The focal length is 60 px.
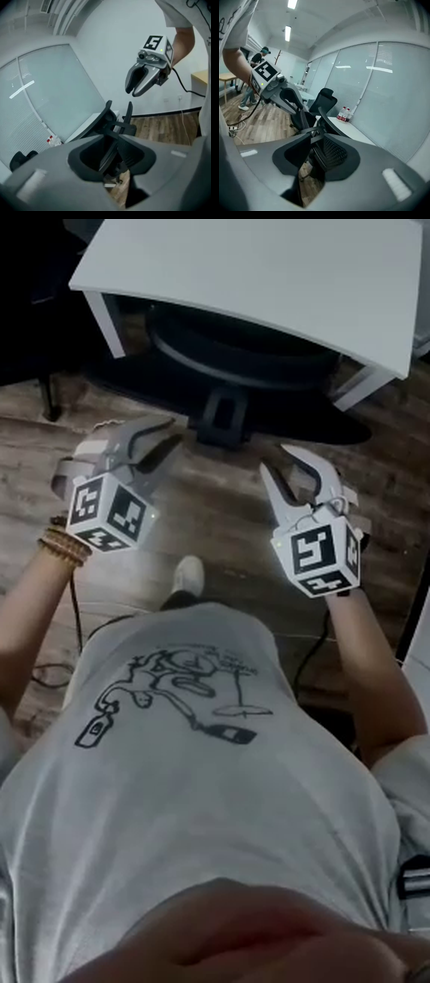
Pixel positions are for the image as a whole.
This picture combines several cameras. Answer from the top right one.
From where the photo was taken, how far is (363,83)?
3.160ft

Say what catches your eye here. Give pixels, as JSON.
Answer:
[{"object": "mesh backrest", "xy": [325, 142]}]

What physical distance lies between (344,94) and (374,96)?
579 mm

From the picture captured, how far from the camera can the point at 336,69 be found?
1554 millimetres

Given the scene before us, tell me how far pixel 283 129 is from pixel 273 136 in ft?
0.960

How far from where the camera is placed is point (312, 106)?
1430 mm

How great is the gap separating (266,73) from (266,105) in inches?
90.77

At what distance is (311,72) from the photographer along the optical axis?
3.025m

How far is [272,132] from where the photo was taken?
3.228ft

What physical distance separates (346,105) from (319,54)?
3.015 m

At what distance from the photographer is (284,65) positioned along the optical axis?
10.550ft

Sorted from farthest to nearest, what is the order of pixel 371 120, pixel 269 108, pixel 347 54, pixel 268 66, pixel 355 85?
pixel 269 108 → pixel 347 54 → pixel 355 85 → pixel 371 120 → pixel 268 66

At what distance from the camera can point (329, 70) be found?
1808mm

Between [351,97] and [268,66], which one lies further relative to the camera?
[351,97]

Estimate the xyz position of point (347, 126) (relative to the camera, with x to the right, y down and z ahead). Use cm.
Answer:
(35.1, 31.7, 88.7)

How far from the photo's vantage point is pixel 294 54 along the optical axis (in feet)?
10.469

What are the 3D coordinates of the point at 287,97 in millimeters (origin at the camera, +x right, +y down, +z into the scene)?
(-153, -36, 235)

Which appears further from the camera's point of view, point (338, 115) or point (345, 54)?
point (345, 54)
